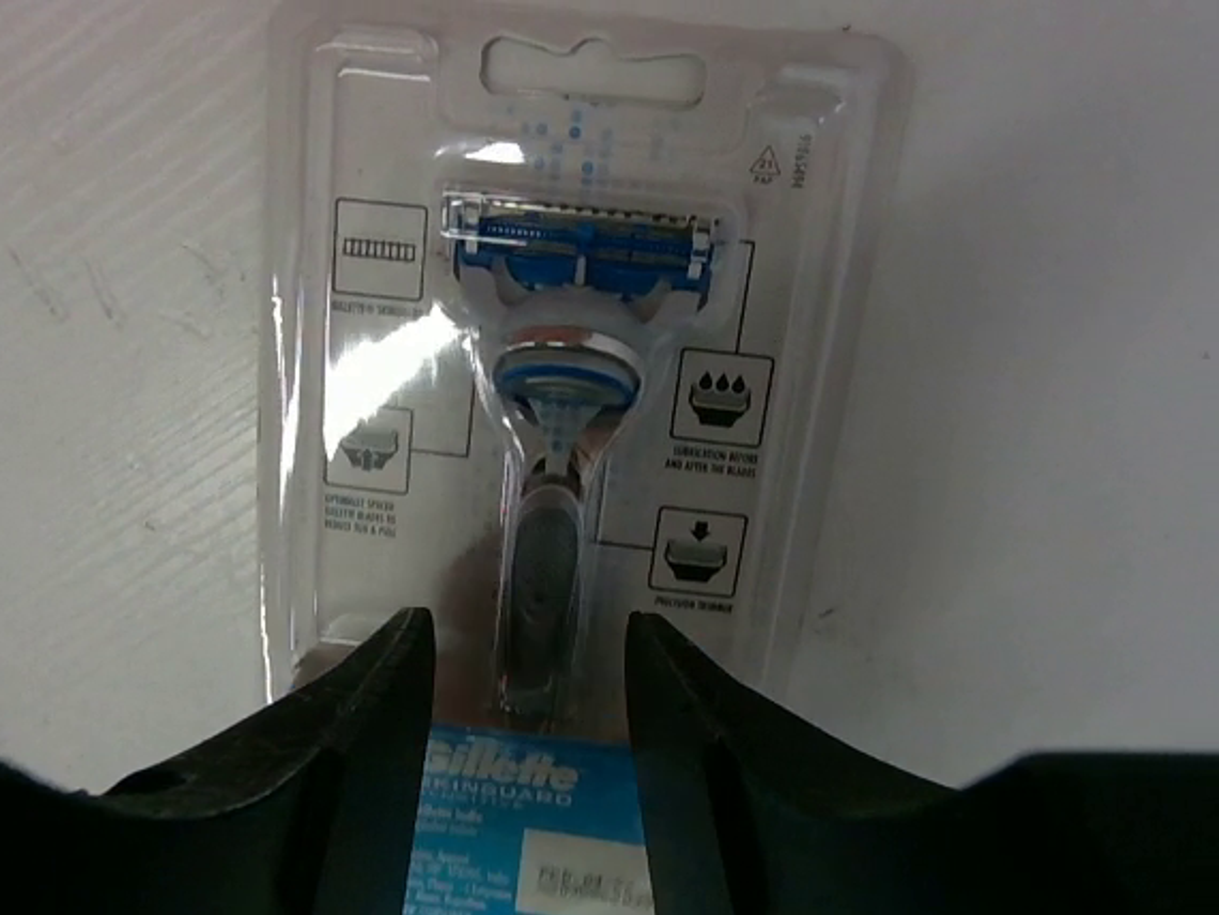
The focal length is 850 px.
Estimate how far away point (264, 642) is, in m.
0.168
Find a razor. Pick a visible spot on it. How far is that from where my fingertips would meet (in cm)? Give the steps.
Where the fingertips would meet: pixel (513, 616), depth ≈ 14.9 cm
Razor: pixel (574, 287), depth ≈ 13.3 cm
Forward = object depth − fingertip depth = 13.3 − 14.9 = -1.6 cm
Right of the fingertips ≈ 1.0 cm
Down from the fingertips ≈ -5.4 cm
Straight-line distance = √(forward² + right² + down²) = √((-1.6)² + 1.0² + (-5.4)²) = 5.7 cm
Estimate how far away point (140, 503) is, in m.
0.163
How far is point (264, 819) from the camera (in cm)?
6.2
